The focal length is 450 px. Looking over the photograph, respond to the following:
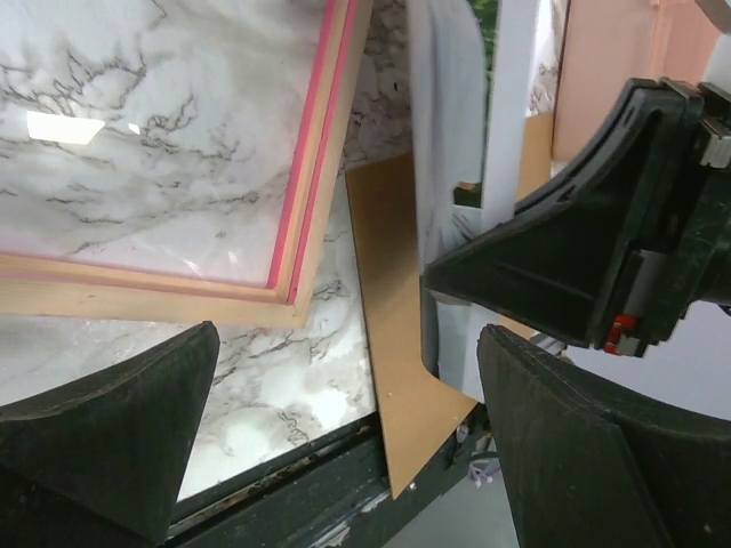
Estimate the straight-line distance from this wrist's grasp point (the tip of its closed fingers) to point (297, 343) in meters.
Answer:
0.16

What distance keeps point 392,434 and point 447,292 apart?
0.22m

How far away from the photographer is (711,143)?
0.13 meters

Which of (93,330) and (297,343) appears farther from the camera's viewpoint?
(297,343)

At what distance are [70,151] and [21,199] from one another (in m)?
0.03

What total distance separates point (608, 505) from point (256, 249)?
22.3 centimetres

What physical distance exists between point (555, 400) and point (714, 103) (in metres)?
0.13

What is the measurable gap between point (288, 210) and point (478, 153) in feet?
0.40

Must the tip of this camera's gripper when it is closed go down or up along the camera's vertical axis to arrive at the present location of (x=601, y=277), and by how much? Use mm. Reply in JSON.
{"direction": "up", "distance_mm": 19}

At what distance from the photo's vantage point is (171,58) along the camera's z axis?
205 millimetres

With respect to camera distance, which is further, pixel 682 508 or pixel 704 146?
pixel 704 146

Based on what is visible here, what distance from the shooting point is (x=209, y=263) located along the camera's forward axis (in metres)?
0.24

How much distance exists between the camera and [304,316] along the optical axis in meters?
0.27

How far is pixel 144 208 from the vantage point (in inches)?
8.16

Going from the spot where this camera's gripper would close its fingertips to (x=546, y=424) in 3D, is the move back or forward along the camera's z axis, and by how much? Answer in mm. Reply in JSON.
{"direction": "back", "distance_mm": 56}

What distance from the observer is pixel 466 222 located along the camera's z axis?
0.697 ft

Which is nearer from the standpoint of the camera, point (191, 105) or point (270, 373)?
point (191, 105)

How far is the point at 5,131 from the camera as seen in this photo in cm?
16.4

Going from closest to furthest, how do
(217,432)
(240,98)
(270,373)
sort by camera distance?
(240,98), (217,432), (270,373)

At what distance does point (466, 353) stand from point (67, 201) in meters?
0.20

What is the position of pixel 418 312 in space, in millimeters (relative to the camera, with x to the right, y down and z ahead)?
(45, 29, 400)

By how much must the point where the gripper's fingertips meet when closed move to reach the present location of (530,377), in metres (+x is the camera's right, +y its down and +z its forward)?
(0.043, 0.003, -0.048)

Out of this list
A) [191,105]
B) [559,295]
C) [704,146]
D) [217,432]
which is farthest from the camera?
[217,432]

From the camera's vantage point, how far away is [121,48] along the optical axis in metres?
0.19

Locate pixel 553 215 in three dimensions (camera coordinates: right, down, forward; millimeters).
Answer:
(73, -25, 176)

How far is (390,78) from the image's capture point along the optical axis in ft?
1.07

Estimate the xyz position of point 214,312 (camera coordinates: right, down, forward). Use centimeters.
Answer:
(-7.7, 1.6, 22.3)
